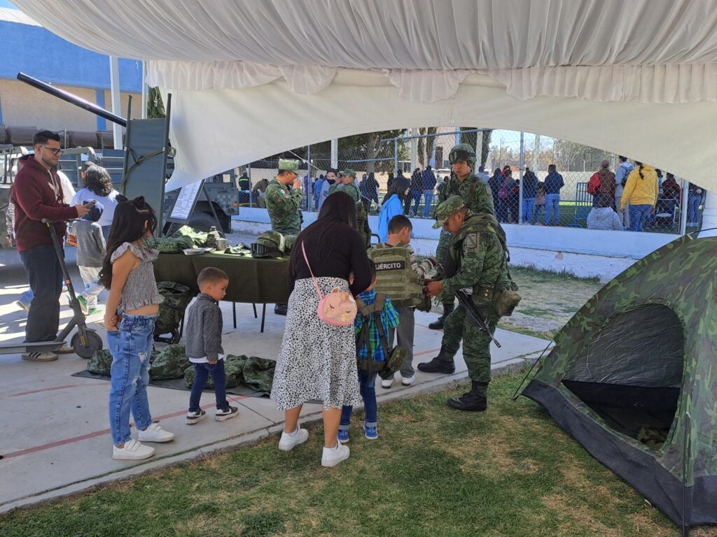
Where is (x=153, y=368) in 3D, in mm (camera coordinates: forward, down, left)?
(4680, 846, 1736)

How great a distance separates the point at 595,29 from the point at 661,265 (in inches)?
85.8

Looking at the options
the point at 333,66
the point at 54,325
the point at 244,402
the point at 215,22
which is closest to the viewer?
the point at 215,22

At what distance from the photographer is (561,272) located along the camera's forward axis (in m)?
10.9

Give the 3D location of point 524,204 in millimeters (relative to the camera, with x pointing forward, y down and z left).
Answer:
(12125, -1407, -3638)

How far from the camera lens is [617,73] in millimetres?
2400

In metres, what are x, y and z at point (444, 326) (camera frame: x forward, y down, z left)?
(4.95, 0.52, -0.77)

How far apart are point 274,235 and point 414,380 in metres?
1.95

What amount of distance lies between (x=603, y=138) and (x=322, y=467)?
2.48m

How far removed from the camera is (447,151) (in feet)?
61.2

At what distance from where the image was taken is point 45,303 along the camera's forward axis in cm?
505

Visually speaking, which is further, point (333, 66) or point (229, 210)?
point (229, 210)

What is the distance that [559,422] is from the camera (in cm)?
406

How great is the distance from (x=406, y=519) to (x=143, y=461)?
5.32ft

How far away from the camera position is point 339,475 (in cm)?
338

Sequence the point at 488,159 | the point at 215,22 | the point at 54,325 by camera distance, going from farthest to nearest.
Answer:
the point at 488,159 → the point at 54,325 → the point at 215,22

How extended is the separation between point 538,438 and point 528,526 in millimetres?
1124

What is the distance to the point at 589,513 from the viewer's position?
306 centimetres

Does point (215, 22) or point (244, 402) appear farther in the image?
point (244, 402)

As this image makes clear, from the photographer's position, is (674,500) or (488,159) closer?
(674,500)

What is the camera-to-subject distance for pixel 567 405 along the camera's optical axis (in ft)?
13.2

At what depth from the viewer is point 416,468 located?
137 inches

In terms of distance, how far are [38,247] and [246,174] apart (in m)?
16.4
